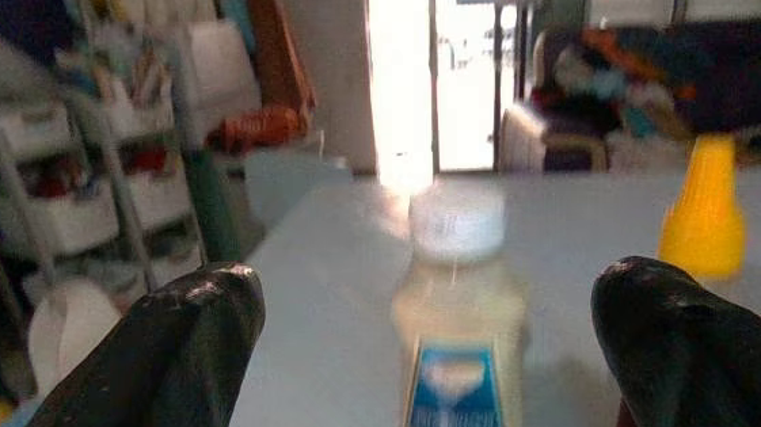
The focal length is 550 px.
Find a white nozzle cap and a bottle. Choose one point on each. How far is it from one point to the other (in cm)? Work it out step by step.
White nozzle cap: at (456, 220), depth ≈ 21.6 cm
Bottle: at (460, 307), depth ≈ 23.0 cm
Difference across the image ≈ 3.5 cm
Depth difference = 23.0 − 21.6 = 1.4 cm
Straight-line distance = √(difference across the image² + depth difference²) = √(3.5² + 1.4²) = 3.8 cm
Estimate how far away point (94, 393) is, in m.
0.063
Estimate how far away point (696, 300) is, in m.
0.078
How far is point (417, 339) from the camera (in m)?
0.238
